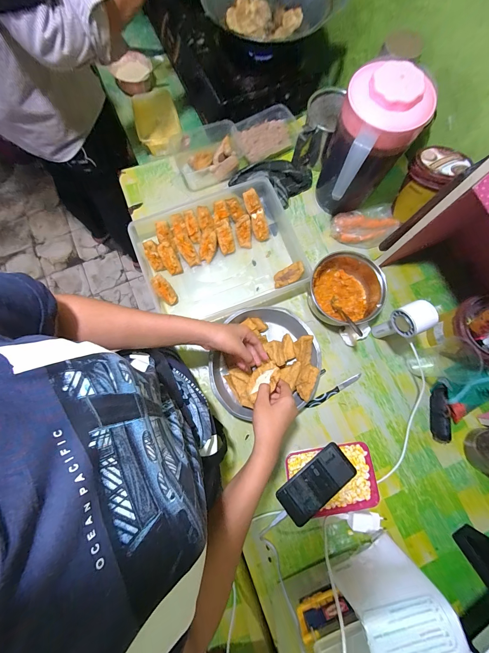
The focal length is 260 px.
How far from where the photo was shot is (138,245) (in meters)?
0.668

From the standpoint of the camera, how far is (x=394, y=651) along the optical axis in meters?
0.320

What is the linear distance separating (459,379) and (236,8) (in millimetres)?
1140

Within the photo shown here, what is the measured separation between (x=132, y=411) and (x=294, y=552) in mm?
531

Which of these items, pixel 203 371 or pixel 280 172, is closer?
pixel 203 371

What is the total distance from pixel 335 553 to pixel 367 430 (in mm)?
249

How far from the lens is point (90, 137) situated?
0.727m

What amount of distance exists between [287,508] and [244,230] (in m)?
0.604

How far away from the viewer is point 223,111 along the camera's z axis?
769 mm

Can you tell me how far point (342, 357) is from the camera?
2.034ft

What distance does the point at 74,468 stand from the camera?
0.166m

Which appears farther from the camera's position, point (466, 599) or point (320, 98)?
point (320, 98)

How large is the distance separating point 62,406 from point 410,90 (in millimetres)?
659

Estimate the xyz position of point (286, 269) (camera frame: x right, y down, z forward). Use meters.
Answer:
(0.101, -0.137, 0.627)

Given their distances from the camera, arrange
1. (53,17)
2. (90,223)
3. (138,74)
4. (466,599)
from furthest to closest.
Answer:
(90,223) → (138,74) → (466,599) → (53,17)

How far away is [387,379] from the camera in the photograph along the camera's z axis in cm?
61.1

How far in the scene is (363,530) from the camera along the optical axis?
0.514 meters

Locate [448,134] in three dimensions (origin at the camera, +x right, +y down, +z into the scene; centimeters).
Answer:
(50.3, -47.4, 64.1)

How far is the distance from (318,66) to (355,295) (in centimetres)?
85.1

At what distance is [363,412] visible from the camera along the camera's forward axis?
0.591 meters

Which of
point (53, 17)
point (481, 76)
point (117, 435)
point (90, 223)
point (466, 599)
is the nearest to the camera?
point (117, 435)

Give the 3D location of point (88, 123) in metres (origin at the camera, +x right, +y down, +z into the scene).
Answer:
(-0.410, -0.535, 0.685)
